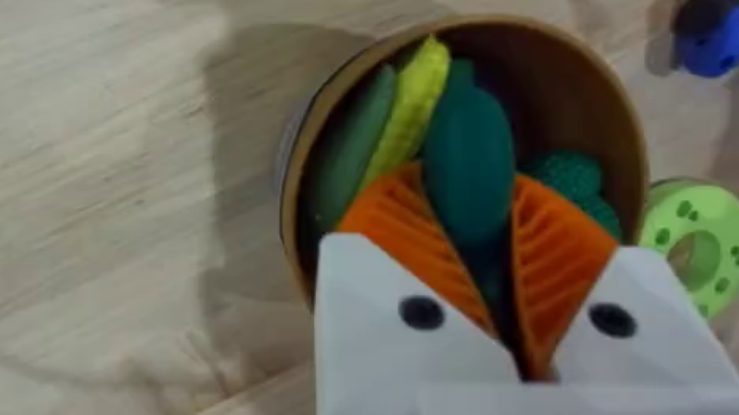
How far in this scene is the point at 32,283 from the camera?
0.849 feet

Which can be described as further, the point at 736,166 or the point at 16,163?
the point at 736,166

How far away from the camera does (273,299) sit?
296 mm

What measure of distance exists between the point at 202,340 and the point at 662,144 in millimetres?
281

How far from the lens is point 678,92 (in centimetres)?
34.8

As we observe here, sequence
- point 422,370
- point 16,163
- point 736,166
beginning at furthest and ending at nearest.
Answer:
point 736,166
point 16,163
point 422,370

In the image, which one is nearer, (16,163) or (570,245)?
(570,245)

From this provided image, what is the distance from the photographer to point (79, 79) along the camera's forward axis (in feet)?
0.816

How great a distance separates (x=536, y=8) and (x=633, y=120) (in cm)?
10.8

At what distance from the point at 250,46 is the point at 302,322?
14.3 centimetres

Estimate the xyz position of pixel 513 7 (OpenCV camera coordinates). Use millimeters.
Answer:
(75, -105, 308)

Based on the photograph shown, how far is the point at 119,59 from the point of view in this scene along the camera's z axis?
253 mm

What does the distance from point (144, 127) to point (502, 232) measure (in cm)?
18.2

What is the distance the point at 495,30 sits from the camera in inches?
8.56

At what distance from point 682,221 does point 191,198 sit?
0.269 metres

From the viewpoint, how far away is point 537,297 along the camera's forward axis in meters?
0.131

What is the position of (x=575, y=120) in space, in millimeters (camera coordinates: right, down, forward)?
(88, -38, 256)

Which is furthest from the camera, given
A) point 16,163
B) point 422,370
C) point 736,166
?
point 736,166

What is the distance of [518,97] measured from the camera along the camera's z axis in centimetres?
26.9

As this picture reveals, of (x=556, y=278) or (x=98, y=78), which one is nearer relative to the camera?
(x=556, y=278)

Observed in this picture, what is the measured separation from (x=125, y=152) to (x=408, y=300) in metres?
0.191

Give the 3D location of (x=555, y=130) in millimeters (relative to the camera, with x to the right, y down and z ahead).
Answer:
(83, -35, 267)

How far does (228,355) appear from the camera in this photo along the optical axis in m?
0.294
